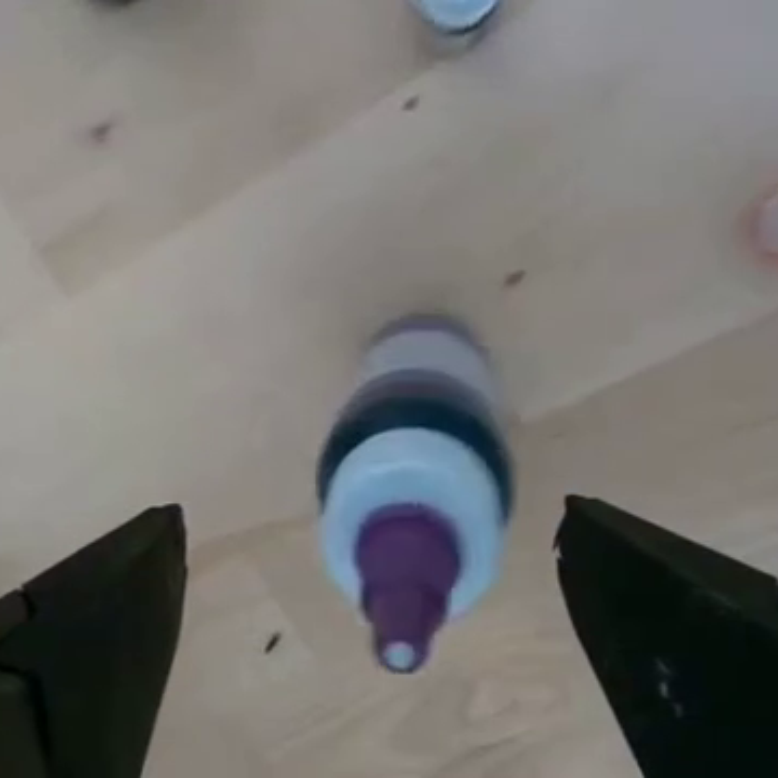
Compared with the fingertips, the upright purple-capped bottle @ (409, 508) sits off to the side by 0.8 centimetres to the right.
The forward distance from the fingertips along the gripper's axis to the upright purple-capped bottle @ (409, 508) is 0.6 centimetres.
